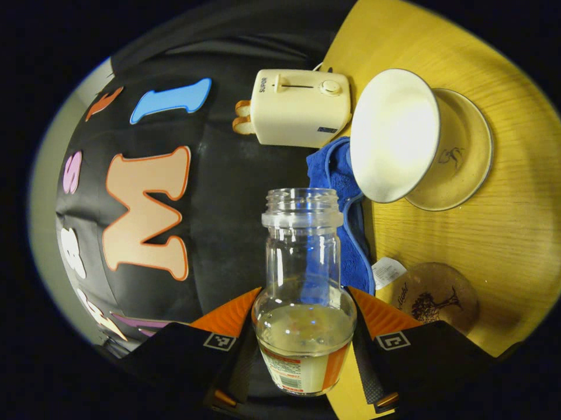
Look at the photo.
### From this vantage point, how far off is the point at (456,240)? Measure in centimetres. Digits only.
9.9

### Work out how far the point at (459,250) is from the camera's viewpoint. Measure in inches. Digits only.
3.7

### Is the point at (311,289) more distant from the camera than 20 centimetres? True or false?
false

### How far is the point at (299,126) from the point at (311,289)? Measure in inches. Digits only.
12.0

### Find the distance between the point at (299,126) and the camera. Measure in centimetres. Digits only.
30.0

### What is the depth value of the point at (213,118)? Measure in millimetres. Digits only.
444

